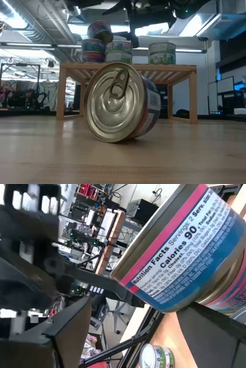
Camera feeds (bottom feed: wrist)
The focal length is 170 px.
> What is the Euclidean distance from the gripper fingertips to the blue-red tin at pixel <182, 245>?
1.9 inches
